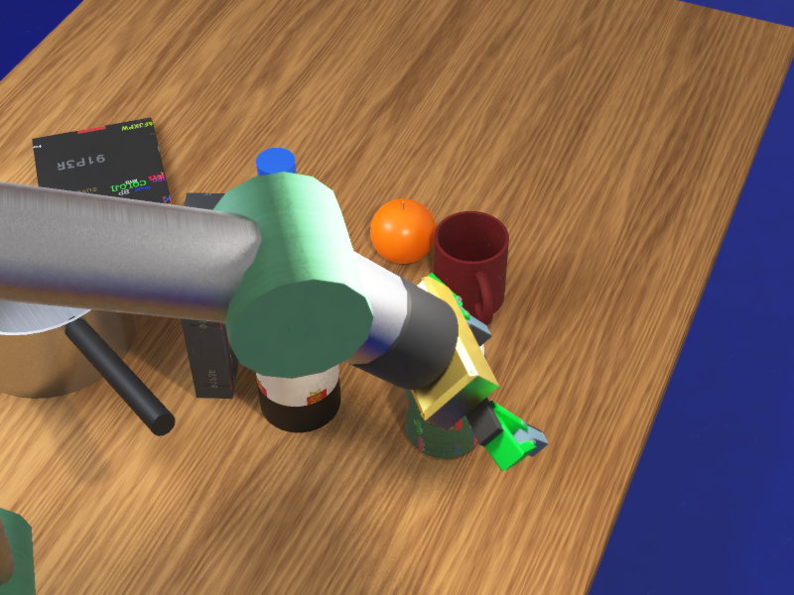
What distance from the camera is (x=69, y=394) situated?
1220 millimetres

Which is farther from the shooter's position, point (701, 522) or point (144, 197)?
point (701, 522)

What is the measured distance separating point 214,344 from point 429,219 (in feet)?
0.895

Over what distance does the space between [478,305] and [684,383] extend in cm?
114.2

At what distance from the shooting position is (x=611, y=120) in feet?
4.862

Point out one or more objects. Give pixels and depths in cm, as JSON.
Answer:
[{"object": "mug", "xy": [472, 245], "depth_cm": 129.7}]

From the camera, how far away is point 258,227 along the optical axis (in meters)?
0.704

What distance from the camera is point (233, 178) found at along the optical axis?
1.421 m

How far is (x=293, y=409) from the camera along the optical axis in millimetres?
1160

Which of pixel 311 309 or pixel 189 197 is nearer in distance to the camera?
pixel 311 309

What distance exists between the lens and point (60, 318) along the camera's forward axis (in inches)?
50.34

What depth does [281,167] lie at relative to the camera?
98.4cm

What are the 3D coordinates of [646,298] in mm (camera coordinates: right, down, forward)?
(251, 2, 1295)

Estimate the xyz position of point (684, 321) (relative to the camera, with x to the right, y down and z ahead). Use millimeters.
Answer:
(285, 24, 1274)

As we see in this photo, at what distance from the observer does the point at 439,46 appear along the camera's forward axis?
1.580 m

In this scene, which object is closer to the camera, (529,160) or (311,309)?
(311,309)

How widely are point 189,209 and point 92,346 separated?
0.461m

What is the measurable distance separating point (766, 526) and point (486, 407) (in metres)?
1.444
